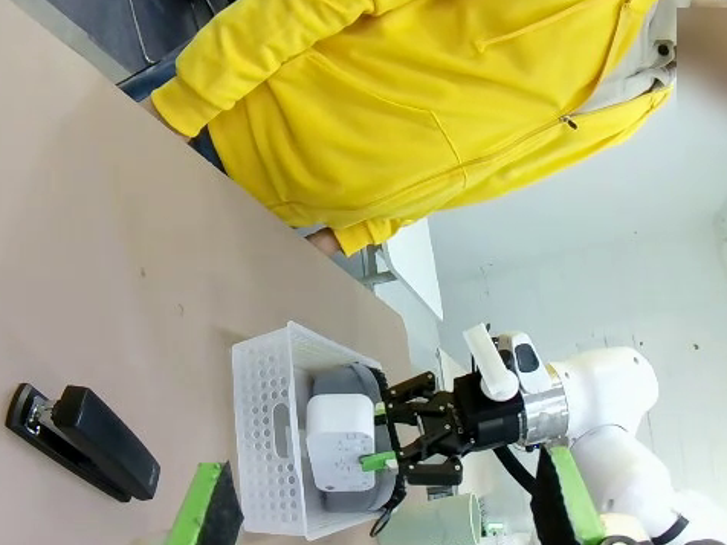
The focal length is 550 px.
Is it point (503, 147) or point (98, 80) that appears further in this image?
point (503, 147)

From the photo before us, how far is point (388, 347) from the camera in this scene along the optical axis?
1.092 meters

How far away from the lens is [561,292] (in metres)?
3.342

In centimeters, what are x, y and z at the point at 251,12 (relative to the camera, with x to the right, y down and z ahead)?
(-12.0, -28.5, 55.4)

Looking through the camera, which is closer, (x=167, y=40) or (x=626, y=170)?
(x=167, y=40)

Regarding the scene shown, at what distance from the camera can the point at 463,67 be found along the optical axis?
23.34 inches

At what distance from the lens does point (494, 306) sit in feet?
11.340

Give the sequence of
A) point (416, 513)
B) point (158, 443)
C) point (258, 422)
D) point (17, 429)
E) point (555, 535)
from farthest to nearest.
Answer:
1. point (416, 513)
2. point (258, 422)
3. point (158, 443)
4. point (17, 429)
5. point (555, 535)

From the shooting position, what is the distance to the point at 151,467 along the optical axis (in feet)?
1.166

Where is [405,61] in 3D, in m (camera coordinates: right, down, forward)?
(0.049, -0.242, 0.606)

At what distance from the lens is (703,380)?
2.801 metres

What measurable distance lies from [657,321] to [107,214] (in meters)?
3.320

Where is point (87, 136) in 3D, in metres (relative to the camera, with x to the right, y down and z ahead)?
(-0.231, -0.117, 0.419)

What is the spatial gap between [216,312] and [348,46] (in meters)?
0.336

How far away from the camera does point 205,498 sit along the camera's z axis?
4.55 inches

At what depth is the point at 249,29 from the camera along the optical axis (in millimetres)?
560

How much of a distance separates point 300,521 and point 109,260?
286 mm

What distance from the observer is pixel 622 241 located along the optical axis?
3320 mm

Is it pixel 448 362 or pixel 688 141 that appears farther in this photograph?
pixel 688 141

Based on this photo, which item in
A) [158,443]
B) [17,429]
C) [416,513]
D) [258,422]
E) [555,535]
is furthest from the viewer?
[416,513]

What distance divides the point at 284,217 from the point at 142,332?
38.8 cm

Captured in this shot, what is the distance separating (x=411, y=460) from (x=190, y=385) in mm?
242

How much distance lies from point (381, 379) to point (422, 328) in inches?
46.14
